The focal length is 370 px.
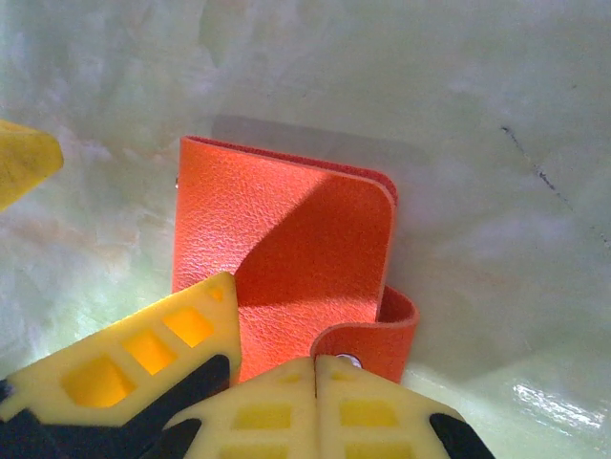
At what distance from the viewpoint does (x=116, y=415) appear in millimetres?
63

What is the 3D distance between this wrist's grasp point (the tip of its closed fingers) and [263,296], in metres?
0.027

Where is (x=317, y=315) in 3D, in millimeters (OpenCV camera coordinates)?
(3, 23, 102)

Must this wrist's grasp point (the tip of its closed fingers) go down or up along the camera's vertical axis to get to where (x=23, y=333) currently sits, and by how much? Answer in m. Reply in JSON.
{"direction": "down", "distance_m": 0.023}

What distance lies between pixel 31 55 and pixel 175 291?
125 mm

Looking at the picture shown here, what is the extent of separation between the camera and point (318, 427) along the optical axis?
61 mm

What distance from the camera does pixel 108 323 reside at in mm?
171

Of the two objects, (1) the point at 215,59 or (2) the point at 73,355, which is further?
(1) the point at 215,59

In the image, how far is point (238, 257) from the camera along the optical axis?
0.110 metres

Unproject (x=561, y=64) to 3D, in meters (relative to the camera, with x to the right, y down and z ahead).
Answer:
(0.054, -0.035, 0.078)

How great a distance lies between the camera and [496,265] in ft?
0.299

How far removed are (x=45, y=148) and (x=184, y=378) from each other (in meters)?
0.120

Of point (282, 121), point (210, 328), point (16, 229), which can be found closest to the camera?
point (210, 328)

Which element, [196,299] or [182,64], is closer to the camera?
[196,299]

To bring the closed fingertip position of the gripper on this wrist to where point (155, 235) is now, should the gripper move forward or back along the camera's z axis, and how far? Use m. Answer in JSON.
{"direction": "forward", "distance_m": 0.052}

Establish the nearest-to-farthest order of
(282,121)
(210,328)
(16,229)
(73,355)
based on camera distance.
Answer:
(73,355) < (210,328) < (282,121) < (16,229)

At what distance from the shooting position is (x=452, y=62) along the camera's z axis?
8.7 cm

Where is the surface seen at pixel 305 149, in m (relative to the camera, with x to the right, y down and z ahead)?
(-0.001, -0.023, 0.109)

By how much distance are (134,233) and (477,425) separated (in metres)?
0.137

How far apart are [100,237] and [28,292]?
0.079 meters

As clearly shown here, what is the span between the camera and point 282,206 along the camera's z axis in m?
0.099

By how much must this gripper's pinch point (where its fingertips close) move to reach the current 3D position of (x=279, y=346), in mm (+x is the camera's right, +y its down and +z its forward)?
(-10, -2, 18)

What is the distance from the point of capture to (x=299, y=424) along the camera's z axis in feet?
0.203

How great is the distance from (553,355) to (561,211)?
0.115 ft

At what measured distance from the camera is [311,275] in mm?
100

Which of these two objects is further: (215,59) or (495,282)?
(215,59)

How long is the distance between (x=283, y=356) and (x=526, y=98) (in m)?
0.092
